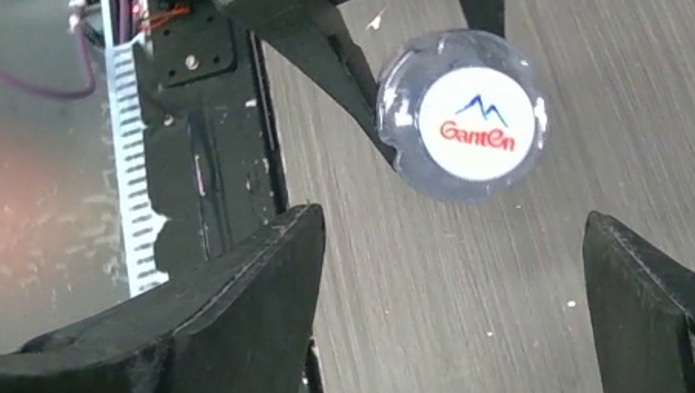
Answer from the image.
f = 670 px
Query: How far back from the lens is pixel (513, 341) in m?
Result: ~0.472 m
Query: which is deeper pixel (689, 350) or pixel (487, 14)
Result: Pixel (487, 14)
Query: What's the range from the camera to pixel (5, 65) in m?
Result: ~0.651 m
Query: What is the depth value of pixel (661, 119) in m?
Result: ~0.472 m
